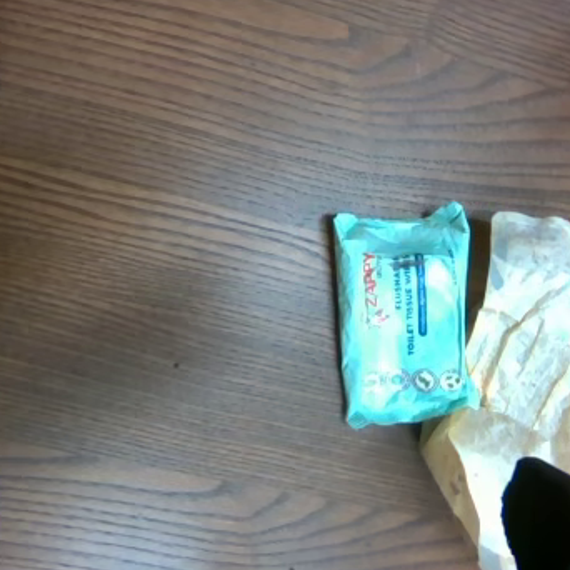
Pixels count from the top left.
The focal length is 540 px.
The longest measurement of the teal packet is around 118 millimetres.
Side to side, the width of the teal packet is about 69 millimetres.
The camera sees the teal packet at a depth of 306 millimetres.
